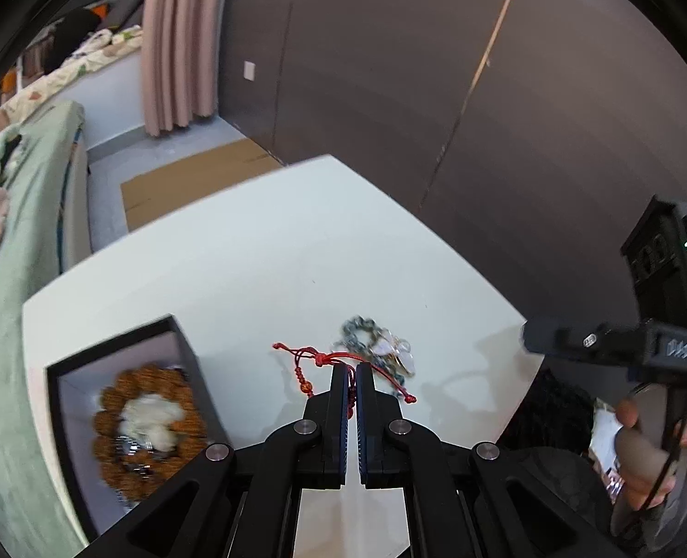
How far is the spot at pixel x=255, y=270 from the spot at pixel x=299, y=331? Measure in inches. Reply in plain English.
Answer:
I'd say 2.7 inches.
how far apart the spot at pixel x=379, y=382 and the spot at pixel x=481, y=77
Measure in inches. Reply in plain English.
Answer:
I'd say 23.6 inches.
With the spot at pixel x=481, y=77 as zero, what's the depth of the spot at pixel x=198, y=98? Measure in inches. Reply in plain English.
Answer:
It's 29.5 inches deeper.
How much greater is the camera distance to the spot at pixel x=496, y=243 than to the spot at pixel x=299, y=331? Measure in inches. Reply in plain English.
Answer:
Looks like 14.9 inches.
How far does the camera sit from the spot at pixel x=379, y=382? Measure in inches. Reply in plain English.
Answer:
It's 7.5 inches away.
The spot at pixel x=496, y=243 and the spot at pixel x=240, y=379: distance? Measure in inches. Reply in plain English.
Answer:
I'd say 23.9 inches.
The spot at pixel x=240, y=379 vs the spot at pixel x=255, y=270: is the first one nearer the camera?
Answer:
Yes.
